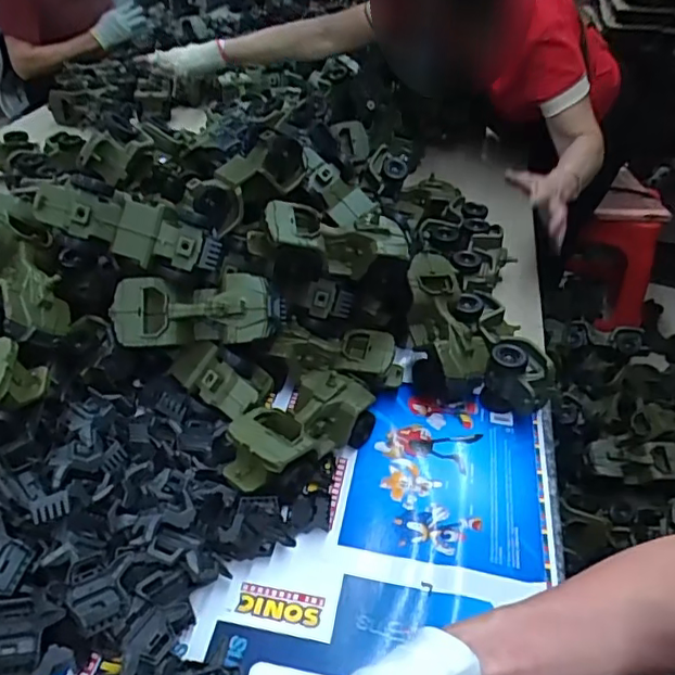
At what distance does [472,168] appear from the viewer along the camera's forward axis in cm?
140.4

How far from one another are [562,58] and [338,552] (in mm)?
886

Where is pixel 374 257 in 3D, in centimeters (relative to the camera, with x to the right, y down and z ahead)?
(4.2, -9.0, 69.8)

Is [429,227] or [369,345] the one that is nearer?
[369,345]

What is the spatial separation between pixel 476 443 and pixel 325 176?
391 mm

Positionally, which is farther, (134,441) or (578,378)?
(578,378)

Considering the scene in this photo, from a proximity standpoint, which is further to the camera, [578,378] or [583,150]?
[578,378]

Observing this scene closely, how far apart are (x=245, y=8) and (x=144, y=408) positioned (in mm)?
1801

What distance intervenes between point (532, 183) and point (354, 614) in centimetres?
66.2

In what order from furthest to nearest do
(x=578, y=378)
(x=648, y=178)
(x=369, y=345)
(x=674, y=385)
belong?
(x=648, y=178) → (x=674, y=385) → (x=578, y=378) → (x=369, y=345)

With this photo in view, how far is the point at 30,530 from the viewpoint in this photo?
51.9 cm

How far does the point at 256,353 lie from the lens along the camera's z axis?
0.735 metres

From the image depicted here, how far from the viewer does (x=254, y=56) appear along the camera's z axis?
1.568 m

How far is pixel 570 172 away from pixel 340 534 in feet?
2.328

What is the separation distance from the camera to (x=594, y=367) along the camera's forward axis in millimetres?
1286

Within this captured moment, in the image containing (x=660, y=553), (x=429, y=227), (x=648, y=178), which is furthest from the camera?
(x=648, y=178)

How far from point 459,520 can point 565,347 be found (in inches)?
27.55

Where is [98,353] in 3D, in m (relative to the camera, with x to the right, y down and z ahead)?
(-0.267, 0.018, 0.689)

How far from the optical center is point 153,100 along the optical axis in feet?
4.612

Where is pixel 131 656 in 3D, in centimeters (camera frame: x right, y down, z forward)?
(-16.7, 25.8, 50.1)

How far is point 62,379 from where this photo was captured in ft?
2.208

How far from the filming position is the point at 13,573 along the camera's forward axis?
0.480 m

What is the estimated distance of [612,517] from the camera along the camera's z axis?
3.515 ft
